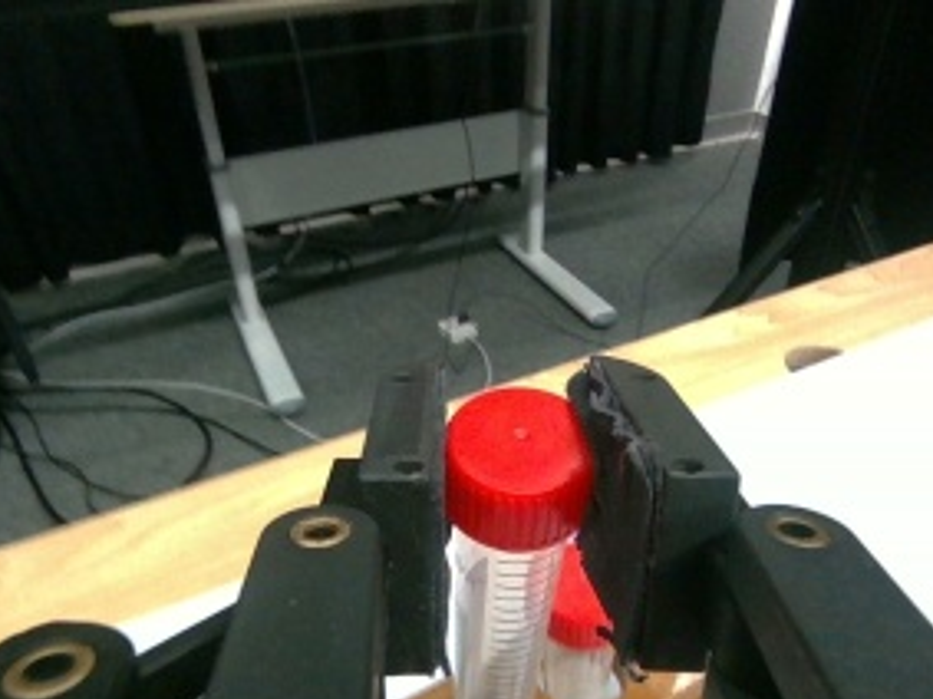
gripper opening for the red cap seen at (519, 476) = 17 millimeters.
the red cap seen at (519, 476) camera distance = 80 millimeters.
